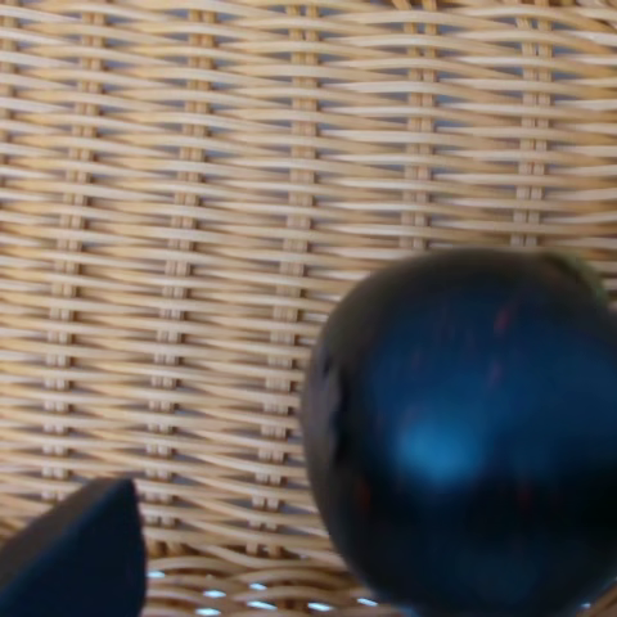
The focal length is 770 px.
(1) Of the tan basket at pixel (215,161) and the dark fruit, which is nearer to your fingertips?
(A) the dark fruit (B) the tan basket
Solution: (A)
